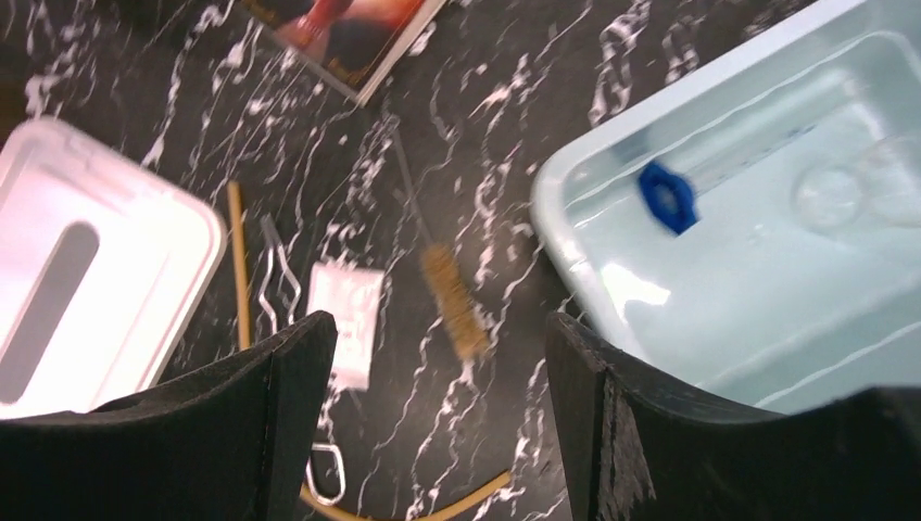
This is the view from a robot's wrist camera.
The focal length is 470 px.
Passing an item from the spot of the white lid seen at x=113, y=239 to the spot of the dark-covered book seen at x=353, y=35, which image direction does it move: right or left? right
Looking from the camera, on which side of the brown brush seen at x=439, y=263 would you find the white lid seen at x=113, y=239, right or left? left
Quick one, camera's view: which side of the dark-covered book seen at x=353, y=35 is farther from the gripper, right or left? left
